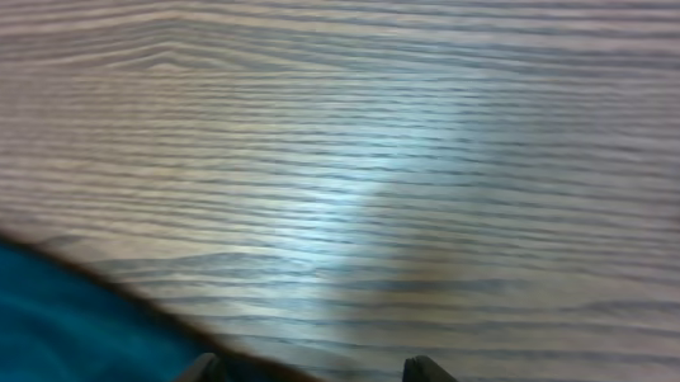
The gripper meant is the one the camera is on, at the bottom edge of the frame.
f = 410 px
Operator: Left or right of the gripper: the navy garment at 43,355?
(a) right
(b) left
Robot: b
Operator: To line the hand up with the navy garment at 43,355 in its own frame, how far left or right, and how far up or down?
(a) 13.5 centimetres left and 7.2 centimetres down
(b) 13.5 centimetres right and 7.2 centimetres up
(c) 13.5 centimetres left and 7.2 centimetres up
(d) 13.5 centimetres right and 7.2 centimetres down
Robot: a
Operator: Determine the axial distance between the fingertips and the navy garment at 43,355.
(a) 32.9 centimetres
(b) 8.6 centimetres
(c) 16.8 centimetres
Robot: b
